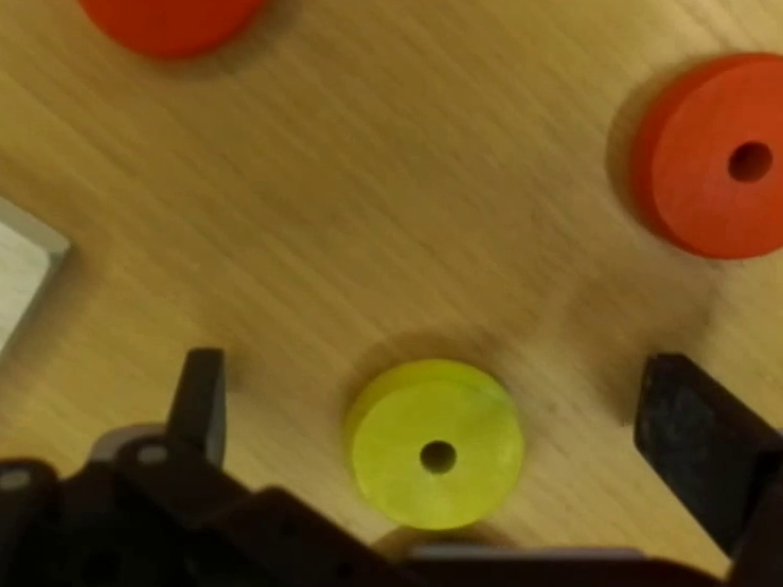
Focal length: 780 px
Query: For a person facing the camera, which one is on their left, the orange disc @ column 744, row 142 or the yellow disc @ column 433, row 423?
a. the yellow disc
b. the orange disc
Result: b
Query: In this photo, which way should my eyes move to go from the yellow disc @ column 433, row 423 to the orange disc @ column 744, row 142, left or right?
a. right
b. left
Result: a
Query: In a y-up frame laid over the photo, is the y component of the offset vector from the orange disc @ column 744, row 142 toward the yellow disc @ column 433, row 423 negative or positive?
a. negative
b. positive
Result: a
